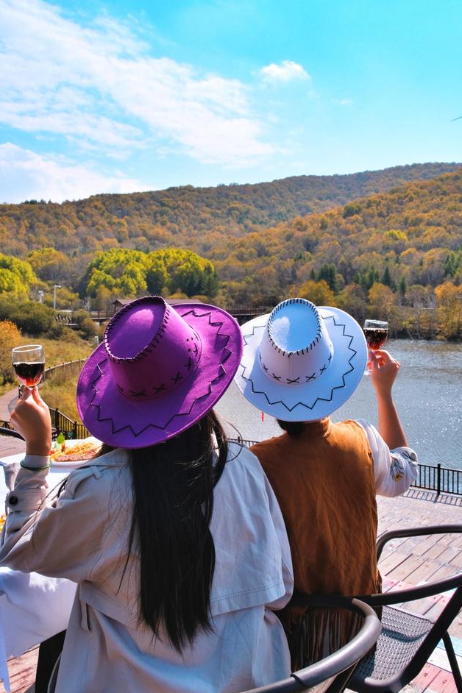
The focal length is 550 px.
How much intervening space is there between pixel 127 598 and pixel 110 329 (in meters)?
0.57

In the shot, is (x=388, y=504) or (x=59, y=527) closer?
(x=59, y=527)

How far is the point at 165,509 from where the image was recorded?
110cm

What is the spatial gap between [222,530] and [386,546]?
193 inches

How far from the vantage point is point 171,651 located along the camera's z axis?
3.68ft

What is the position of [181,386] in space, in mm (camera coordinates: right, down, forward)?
(-112, 90, 1237)

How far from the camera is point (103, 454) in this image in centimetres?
122

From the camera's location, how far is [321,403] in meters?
1.52

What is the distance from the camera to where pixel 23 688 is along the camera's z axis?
7.60 ft

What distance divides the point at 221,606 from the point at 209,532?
148 mm

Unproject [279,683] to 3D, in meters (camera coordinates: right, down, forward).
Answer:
(0.09, 0.62, 1.01)

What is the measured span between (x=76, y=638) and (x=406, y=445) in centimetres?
117

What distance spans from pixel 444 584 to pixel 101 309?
77.6 meters

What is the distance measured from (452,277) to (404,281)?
606cm

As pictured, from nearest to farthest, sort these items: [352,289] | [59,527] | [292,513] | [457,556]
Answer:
[59,527] < [292,513] < [457,556] < [352,289]

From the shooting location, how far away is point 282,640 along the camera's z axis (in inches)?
48.5

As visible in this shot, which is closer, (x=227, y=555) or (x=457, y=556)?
(x=227, y=555)

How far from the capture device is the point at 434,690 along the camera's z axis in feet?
7.54

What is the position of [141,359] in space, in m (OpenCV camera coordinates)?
(-0.19, 0.03, 1.17)

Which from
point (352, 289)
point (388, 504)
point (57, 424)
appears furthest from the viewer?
point (352, 289)

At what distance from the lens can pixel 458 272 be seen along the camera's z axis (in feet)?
226

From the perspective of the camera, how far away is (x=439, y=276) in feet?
240
